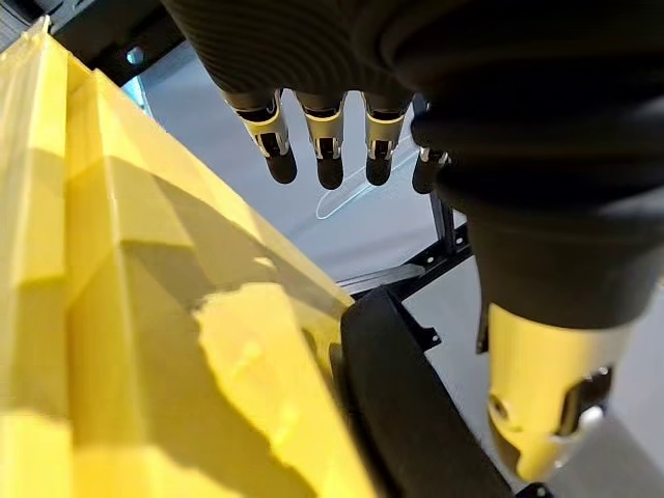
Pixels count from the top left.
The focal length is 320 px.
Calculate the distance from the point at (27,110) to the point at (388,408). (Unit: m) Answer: That's roughly 0.147 m.
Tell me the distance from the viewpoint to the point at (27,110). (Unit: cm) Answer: It's 9.6 cm away.
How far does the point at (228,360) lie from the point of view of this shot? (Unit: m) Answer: It's 0.087 m away.
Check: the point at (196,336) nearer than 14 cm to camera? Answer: Yes
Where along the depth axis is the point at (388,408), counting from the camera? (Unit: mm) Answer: Close to 113 mm.
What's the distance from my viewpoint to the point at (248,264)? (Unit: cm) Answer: Its depth is about 13.8 cm.
